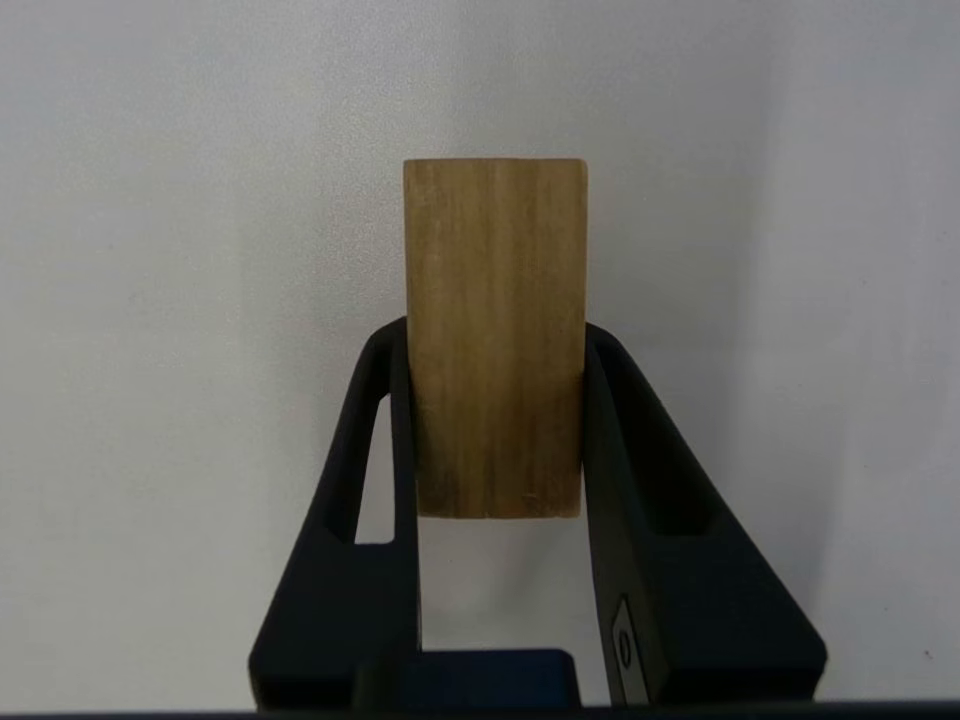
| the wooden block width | 2.7 cm |
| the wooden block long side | 5.7 cm |
